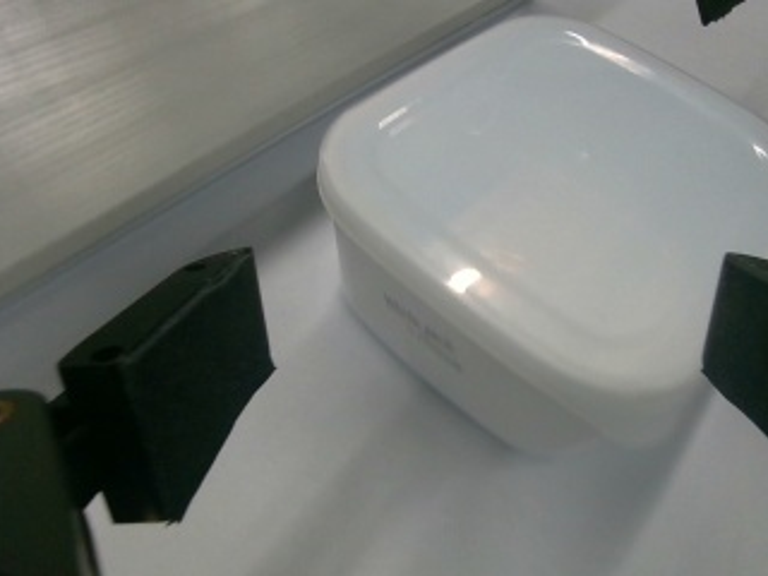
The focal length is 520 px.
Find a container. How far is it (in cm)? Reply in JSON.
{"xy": [548, 178], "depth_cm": 13.8}
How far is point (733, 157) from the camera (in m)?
0.15
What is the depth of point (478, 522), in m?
0.15
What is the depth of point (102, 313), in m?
0.17
